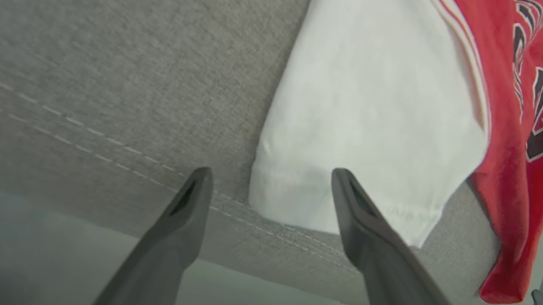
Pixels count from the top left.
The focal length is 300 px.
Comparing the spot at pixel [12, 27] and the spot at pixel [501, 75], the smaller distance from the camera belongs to the spot at pixel [12, 27].
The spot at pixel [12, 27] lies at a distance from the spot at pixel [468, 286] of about 13.3 inches.
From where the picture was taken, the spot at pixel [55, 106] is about 3.0 inches away.
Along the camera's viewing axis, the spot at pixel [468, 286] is 10.2 inches out.
